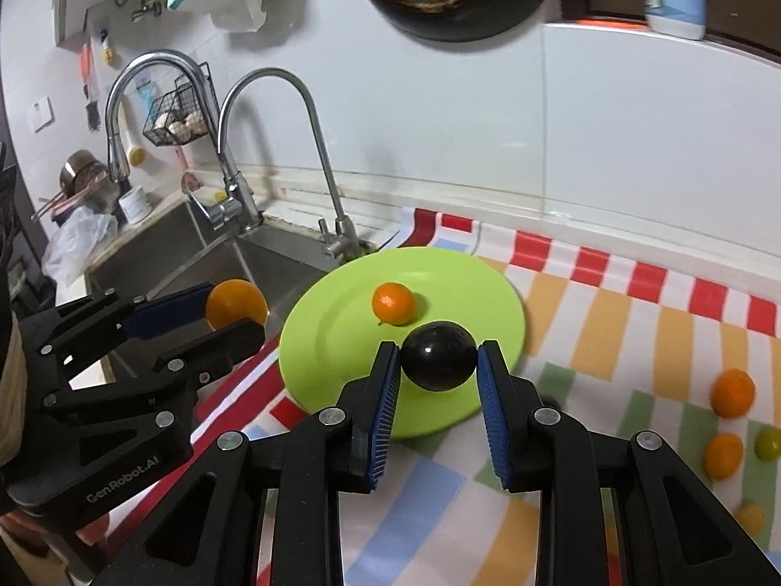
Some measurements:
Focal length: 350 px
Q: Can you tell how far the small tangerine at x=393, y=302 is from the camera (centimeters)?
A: 29.8
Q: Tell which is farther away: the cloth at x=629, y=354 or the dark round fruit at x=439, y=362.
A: cloth
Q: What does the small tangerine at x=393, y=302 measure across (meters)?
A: 0.041
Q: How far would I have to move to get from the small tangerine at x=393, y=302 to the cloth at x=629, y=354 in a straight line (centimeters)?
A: 21.3
